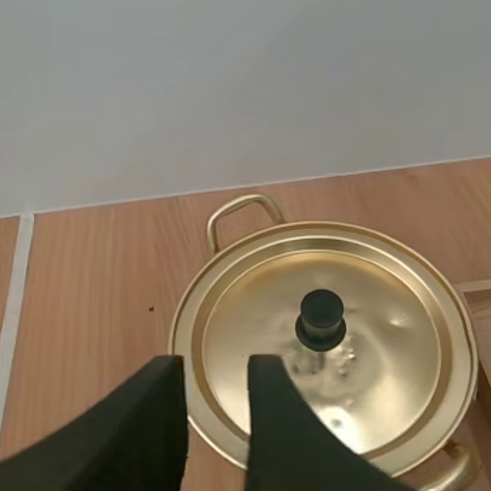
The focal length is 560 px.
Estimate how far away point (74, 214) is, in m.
0.479
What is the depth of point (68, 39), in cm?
36.6
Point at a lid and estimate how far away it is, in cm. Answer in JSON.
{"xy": [395, 344], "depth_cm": 30.8}
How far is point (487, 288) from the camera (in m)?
0.387
